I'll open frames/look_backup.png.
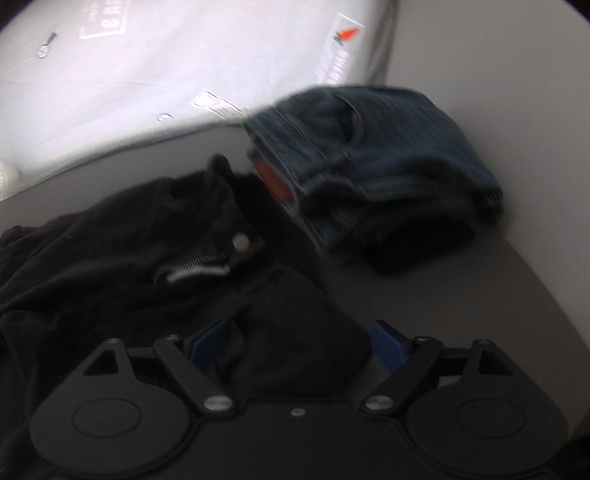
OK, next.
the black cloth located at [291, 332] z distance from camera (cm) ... 23.7
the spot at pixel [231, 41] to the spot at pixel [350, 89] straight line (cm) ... 30.0
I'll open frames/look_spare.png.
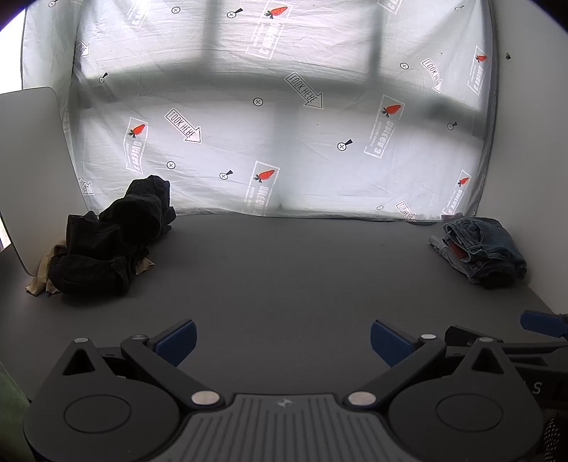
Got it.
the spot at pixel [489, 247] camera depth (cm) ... 64.3
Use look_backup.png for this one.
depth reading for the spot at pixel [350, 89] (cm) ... 28.9
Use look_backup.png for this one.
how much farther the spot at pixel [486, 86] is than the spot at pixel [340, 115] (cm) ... 5.2
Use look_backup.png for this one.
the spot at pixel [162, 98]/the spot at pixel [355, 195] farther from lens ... spot at pixel [162, 98]
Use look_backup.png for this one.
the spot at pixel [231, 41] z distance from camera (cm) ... 39.0
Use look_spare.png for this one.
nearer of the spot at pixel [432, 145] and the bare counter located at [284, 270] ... bare counter located at [284, 270]
